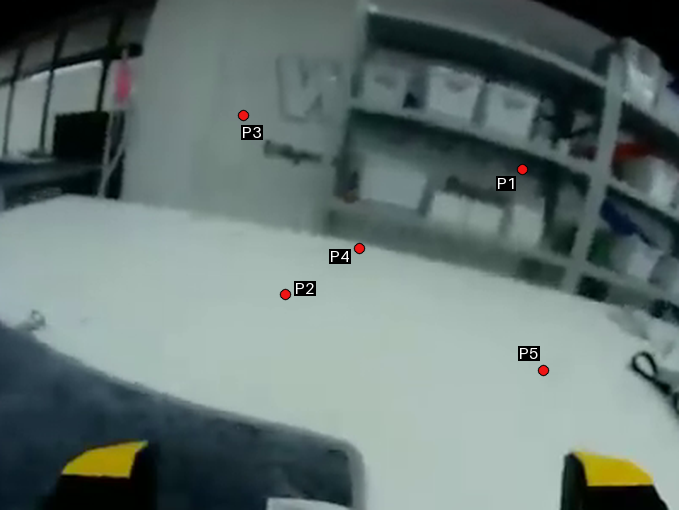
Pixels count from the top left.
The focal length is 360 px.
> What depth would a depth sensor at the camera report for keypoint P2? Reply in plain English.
In camera coordinates, keypoint P2 has a depth of 48.7 cm.
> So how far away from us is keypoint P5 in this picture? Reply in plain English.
Keypoint P5 lies at roughly 39.0 cm from the camera.
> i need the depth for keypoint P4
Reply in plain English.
From the viewpoint of this photo, keypoint P4 is 80.9 cm away.
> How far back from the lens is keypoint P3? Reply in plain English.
Keypoint P3 is at a depth of 236.9 cm.
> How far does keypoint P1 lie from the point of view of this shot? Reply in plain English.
In this image, the depth of keypoint P1 is roughly 232.0 cm.
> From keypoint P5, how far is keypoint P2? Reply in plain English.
Going straight from keypoint P5 to keypoint P2 covers 35.8 cm.
